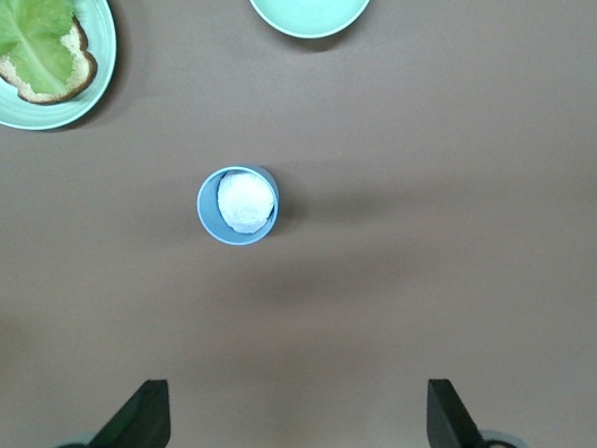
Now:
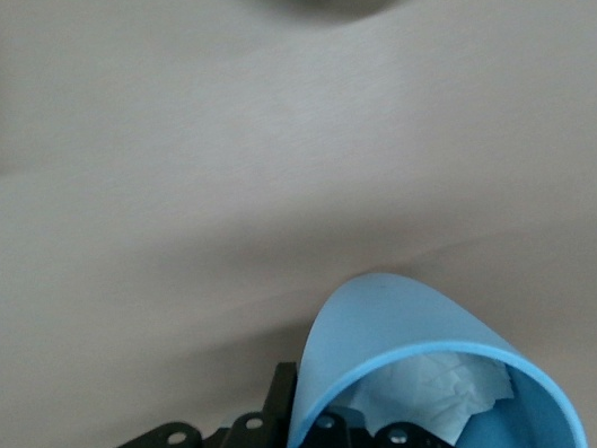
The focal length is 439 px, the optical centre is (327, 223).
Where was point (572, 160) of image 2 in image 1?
[402, 131]
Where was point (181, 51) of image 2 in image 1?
[236, 53]
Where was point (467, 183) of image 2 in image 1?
[354, 133]
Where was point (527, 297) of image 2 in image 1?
[374, 190]
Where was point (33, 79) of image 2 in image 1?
[169, 55]
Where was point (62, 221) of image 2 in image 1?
[171, 121]
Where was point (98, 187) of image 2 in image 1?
[190, 108]
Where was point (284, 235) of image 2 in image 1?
[269, 143]
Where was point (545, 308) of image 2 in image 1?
[381, 196]
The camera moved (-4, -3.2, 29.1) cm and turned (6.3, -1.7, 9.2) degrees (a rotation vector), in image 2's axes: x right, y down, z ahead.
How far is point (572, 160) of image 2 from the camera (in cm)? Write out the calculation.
In image 1: (402, 131)
Lens distortion: small
With the camera's turn undone = (402, 131) rotated by (-6.3, 1.7, -9.2) degrees = (402, 168)
Parallax in x = 402 - 572 = -170 px
Pixels from centre = 402 - 327 = 75 px
Depth = (focal length × move right - pixels from centre × move ahead) / parallax = (439 × (-4) - 75 × 29.1) / (-170) = (-1756 - 2182.5) / (-170) = -3938.5 / (-170) = 23.2 cm
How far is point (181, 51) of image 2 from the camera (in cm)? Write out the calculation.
In image 1: (236, 53)
Lens distortion: small
With the camera's turn undone = (236, 53) rotated by (-6.3, 1.7, -9.2) degrees = (231, 122)
Parallax in y = 122 - 51 = 71 px
Pixels from centre = 122 - 223 = -101 px
Depth = (focal length × move down - pixels from centre × move ahead) / parallax = (439 × (-3.2) - (-101) × 29.1) / 71 = (-1404.8 - (-2939.1)) / 71 = 1534.3 / 71 = 21.6 cm
